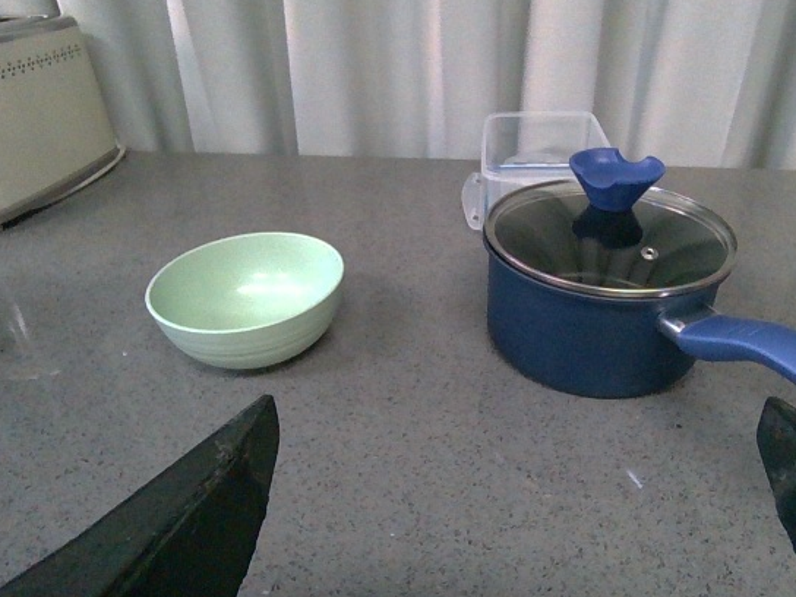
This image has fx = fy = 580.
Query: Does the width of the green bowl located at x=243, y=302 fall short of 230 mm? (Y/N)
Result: Y
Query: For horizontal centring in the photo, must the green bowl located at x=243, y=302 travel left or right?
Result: right
